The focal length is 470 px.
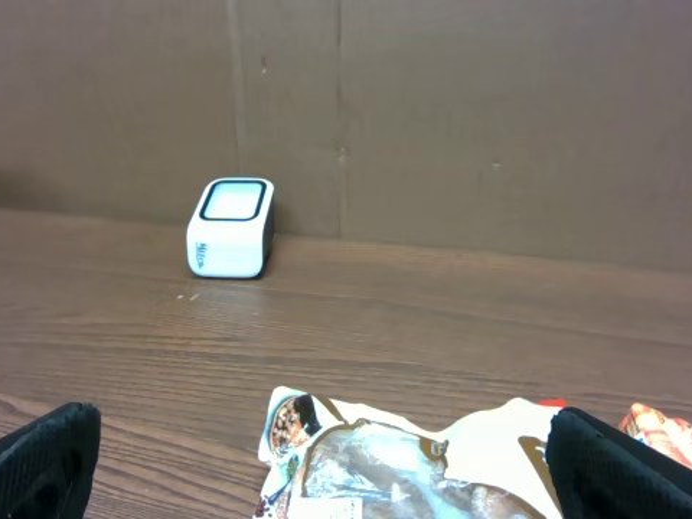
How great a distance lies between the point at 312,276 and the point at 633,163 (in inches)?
15.08

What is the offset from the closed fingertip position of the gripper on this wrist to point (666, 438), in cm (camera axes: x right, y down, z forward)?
(20.0, 7.5, 19.7)

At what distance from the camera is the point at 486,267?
1.892ft

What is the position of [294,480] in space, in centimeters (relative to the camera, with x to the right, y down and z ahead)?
(-3.0, 12.9, 27.0)

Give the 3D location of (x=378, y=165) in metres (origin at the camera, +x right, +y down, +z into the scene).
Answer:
(0.041, -0.122, 0.604)

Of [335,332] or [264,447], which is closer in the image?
[264,447]

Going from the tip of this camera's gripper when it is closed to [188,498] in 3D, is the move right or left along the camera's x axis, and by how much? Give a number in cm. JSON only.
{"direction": "left", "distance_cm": 9.3}

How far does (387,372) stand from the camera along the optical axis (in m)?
0.396

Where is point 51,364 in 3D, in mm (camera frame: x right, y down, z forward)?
(-261, 92, 400)

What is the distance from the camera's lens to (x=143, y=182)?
2.328ft

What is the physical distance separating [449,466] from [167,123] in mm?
588

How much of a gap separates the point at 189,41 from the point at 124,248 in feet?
0.953

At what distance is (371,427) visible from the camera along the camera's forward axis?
0.298m

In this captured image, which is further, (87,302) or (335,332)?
(87,302)

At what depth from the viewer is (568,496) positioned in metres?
0.089

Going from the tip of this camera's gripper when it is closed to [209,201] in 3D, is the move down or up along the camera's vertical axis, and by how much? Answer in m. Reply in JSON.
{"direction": "up", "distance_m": 0.106}

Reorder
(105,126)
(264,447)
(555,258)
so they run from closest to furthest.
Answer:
(264,447)
(555,258)
(105,126)

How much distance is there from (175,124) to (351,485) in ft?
1.839

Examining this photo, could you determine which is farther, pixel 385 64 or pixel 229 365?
pixel 385 64

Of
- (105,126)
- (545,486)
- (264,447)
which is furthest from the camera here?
(105,126)

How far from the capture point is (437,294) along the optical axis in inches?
20.22

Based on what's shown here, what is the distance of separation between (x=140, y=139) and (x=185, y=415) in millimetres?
483

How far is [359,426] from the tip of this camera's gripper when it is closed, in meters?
0.218

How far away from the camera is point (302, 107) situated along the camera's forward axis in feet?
1.963

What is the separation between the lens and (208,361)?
40.6 cm

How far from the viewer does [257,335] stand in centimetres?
44.3

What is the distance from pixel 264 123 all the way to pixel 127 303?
290 mm
